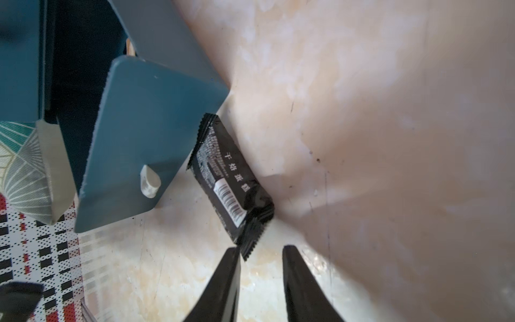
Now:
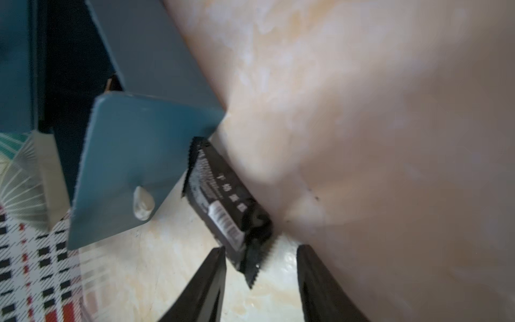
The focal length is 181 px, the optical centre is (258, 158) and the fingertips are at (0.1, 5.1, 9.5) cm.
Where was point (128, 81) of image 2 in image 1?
[140, 47]
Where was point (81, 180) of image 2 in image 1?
[93, 152]
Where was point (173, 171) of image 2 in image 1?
[178, 151]
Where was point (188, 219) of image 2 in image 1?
[193, 200]
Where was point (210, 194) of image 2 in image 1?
[217, 172]
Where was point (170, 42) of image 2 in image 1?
[176, 26]
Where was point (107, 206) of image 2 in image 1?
[115, 187]
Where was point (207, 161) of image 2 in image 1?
[216, 139]
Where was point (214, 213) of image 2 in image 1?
[220, 190]
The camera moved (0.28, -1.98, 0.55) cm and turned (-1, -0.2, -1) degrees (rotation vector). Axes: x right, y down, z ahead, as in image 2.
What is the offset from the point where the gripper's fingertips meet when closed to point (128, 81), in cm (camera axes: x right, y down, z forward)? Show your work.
In image 1: (140, 47)
Lens distortion: small
Corrected for the turn = (140, 47) rotated by (1, 0.2, 1) degrees = (142, 41)
Shift in y = 41 - 81 = -40 px
Pixels from centre = 41 - 158 = -117 px
Depth = (focal length × move down - pixels from centre × move ahead) / shift = (181 × (-1.98) - (-117) × 0.55) / (-40) = (-358.38 - (-64.35)) / (-40) = -294.03 / (-40) = 7.4 cm
Right of the camera ≈ -5.3 cm
Down from the camera ≈ -2.9 cm
From the fingertips = (right, down, depth) - fingertips = (-5.3, -2.9, 7.4) - (0.1, 5.1, 9.5) = (-5.4, -8.0, -2.1) cm
Would closing now pinch that exact spot? no
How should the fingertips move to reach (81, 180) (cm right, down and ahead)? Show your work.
In image 1: (93, 152)
Lens distortion: small
Corrected for the turn = (93, 152) rotated by (1, 0.2, 1) degrees = (94, 146)
Shift in y = 146 - 180 = -34 px
Pixels from centre = 146 - 158 = -12 px
Depth = (focal length × move down - pixels from centre × move ahead) / shift = (181 × (-1.98) - (-12) × 0.55) / (-34) = (-358.38 - (-6.6)) / (-34) = -351.78 / (-34) = 10.3 cm
Right of the camera = (x - centre x) × depth / focal length = (81 - 258) × 10.3 / 181 = -10.1 cm
Down from the camera = (y - centre y) × depth / focal length = (180 - 158) × 10.3 / 181 = 1.3 cm
From the fingertips = (right, down, depth) - fingertips = (-10.1, 1.3, 10.3) - (0.1, 5.1, 9.5) = (-10.2, -3.8, 0.8) cm
Would closing now pinch that exact spot? no
